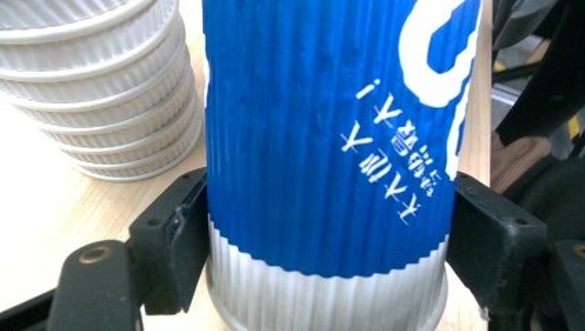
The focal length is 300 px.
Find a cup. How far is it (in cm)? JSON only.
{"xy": [342, 73], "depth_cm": 5.0}
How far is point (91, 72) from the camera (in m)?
0.097
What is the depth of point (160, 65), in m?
0.119
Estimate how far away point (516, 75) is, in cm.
111.8
